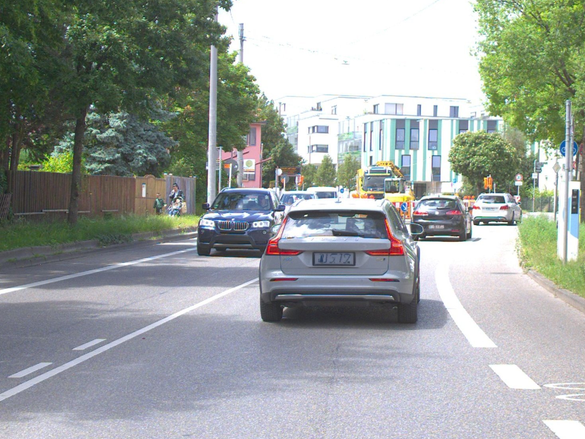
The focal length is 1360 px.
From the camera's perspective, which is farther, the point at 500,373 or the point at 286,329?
the point at 286,329

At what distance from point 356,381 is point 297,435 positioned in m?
2.59

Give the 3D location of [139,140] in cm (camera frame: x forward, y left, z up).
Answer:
(5962, 671, 344)

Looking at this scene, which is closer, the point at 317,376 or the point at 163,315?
the point at 317,376

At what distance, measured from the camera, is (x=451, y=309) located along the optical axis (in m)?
18.3

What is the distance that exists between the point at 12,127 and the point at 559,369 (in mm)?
26630

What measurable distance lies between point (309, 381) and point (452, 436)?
2578 mm

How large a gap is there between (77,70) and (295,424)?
28130 millimetres

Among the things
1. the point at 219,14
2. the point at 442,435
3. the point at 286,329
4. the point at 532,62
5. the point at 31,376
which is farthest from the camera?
the point at 532,62

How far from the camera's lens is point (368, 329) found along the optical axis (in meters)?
15.6

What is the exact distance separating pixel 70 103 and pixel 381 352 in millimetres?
28774

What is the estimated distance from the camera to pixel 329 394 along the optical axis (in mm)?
10538

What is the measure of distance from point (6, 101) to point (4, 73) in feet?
7.13

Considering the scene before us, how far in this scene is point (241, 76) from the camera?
66.7 m

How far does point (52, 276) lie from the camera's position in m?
24.4

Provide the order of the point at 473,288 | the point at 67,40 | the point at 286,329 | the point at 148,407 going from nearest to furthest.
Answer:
the point at 148,407 → the point at 286,329 → the point at 473,288 → the point at 67,40

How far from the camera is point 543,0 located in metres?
39.6

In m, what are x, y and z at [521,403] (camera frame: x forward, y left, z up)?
(10.03, -1.69, -1.35)

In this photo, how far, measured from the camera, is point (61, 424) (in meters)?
9.05

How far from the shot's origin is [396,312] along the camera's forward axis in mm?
15772

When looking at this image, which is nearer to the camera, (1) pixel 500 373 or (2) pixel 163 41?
(1) pixel 500 373

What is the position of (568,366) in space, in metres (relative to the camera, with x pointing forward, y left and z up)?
(12.50, -2.53, -1.34)

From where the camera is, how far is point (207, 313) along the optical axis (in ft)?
56.4
